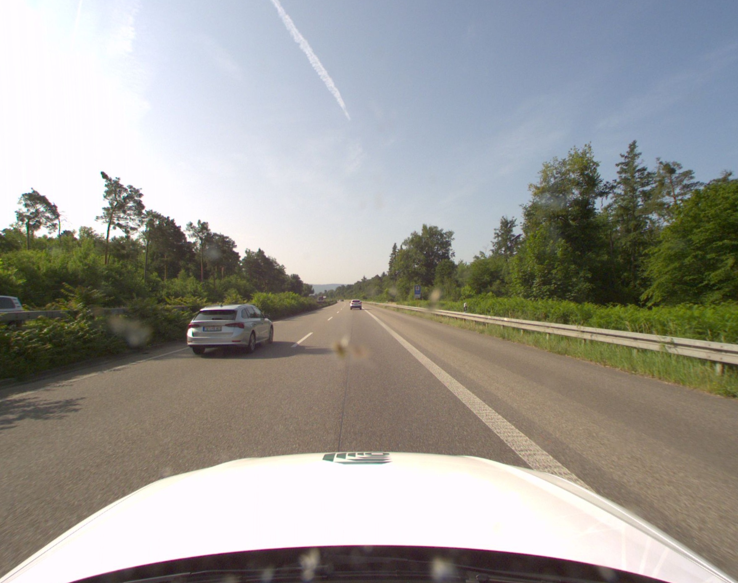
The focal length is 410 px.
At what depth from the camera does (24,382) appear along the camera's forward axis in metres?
7.85

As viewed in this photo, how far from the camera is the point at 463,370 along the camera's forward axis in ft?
28.3

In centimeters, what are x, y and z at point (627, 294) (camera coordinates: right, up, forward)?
(3460, -38, 5657)

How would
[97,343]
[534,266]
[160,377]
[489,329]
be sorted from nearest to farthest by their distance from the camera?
[160,377], [97,343], [489,329], [534,266]

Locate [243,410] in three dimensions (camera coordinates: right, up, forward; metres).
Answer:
(-1.75, -1.63, 5.54)

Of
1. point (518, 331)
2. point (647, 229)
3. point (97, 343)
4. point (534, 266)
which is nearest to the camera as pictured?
point (97, 343)

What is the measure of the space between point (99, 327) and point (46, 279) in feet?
142

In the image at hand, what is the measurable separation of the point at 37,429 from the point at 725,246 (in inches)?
1555

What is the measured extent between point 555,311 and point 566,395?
911cm

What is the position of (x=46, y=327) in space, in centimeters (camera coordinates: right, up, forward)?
(-774, -86, 941)

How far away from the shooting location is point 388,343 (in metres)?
14.2

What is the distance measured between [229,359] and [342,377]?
376 centimetres

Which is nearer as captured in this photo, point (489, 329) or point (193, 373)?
point (193, 373)

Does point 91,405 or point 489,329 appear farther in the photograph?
point 489,329

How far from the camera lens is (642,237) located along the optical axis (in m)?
72.6

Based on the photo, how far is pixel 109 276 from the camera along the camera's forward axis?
53.9m

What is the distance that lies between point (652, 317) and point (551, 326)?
311cm

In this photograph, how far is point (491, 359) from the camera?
10286mm

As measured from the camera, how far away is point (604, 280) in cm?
4843

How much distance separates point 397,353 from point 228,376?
493 cm

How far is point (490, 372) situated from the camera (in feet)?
27.5

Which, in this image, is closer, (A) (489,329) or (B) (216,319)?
(B) (216,319)

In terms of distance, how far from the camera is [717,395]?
640cm
